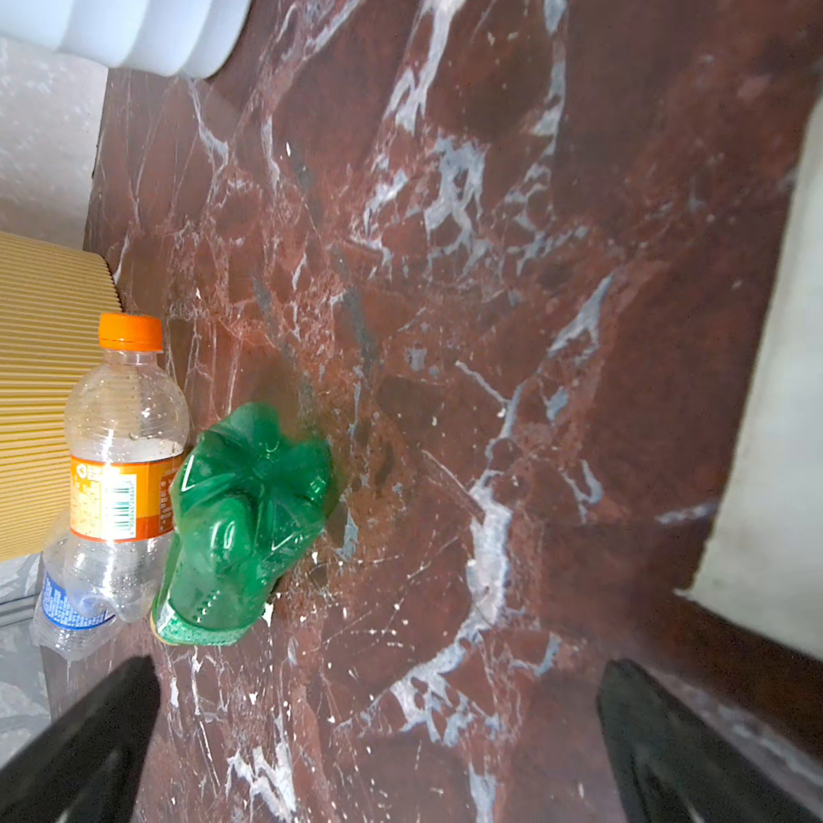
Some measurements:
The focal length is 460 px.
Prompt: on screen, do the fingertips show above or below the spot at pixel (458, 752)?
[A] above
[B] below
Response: A

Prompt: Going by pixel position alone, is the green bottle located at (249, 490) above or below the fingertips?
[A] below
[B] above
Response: B

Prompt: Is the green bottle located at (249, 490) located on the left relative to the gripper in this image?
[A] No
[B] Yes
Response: B

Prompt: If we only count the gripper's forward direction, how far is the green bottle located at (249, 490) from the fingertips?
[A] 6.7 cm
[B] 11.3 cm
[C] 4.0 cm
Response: A

